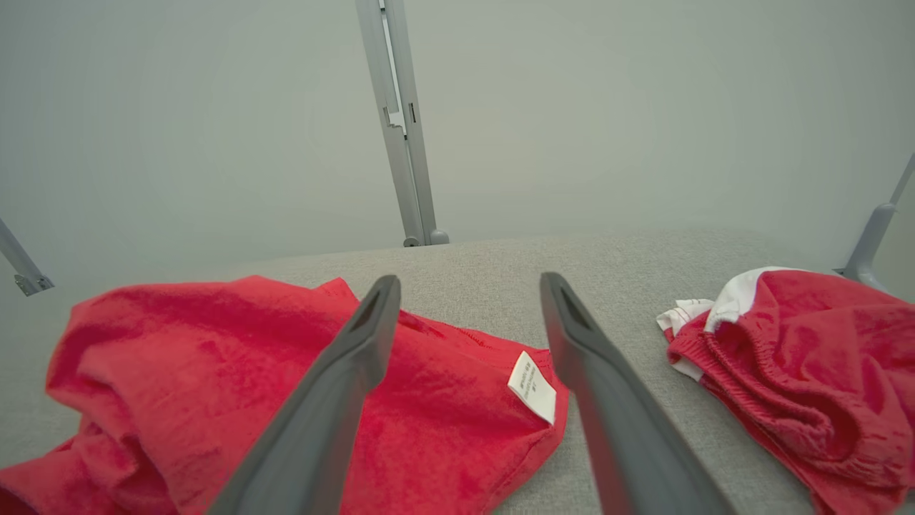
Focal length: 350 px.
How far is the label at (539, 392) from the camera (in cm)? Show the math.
Actual size ≈ 3.2 cm
Edges: (514, 366), (555, 409)
Size in the image = √((555 − 514)² + (409 − 366)²) = 59 px
Distance from the camera = focal length × actual size / size in the image = 350 × 3.2 / 59 = 19.0 cm
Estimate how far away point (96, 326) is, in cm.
18.6
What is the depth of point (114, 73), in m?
0.613
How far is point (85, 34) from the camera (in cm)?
58.0
